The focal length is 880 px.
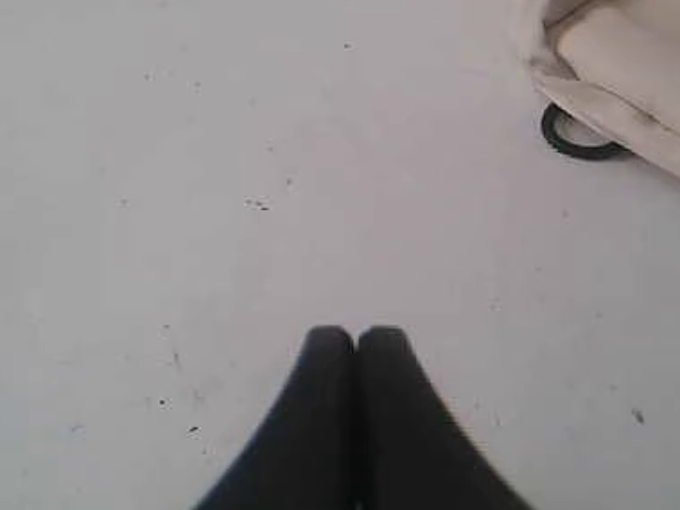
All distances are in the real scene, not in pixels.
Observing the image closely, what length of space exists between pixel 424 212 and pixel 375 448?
0.229 m

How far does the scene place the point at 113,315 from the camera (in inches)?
11.33

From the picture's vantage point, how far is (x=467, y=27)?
0.384 meters

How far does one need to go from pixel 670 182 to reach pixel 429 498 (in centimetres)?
27.1

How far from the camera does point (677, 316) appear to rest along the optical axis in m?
0.283

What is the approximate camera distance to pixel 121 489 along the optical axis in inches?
9.80

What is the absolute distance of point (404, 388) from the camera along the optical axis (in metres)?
0.099

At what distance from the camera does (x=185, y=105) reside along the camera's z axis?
1.171ft

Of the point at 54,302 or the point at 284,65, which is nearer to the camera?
the point at 54,302

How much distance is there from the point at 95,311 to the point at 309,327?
2.73 inches

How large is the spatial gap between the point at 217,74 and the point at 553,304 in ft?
0.566

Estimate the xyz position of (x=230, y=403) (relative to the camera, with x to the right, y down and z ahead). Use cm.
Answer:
(-3.2, 4.3, 26.5)

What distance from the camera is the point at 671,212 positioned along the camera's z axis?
1.023 feet

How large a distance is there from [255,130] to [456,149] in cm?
7.9

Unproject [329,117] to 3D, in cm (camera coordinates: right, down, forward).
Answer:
(-0.4, -5.5, 34.9)

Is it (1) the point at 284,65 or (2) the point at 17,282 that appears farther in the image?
(1) the point at 284,65

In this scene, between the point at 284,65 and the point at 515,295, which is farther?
the point at 284,65

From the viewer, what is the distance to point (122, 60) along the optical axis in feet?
1.241

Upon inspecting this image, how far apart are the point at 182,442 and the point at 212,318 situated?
0.141ft

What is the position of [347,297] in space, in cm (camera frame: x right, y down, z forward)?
(0.2, 1.4, 29.0)

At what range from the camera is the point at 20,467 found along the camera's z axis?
0.834 ft
